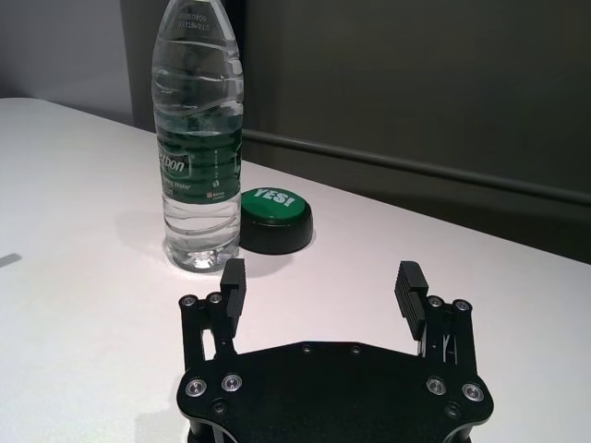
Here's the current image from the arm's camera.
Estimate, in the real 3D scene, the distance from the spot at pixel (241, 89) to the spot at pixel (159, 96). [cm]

Looks like 5.6 centimeters.

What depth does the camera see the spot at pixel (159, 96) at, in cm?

The camera is 23.5 centimeters from the spot at pixel (159, 96).

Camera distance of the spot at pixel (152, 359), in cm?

That's 23.2 centimeters.

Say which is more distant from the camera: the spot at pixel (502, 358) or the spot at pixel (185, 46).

The spot at pixel (502, 358) is further away.

